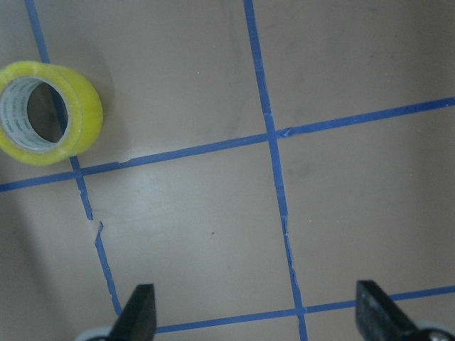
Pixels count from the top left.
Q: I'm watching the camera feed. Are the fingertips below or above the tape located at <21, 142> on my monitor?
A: Below.
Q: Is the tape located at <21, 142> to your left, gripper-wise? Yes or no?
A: Yes.
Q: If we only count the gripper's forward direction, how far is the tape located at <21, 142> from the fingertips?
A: 8.6 inches.
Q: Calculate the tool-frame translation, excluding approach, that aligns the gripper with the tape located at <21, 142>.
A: Left by 9.7 inches and up by 2.6 inches.
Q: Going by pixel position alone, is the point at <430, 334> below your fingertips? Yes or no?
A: Yes.
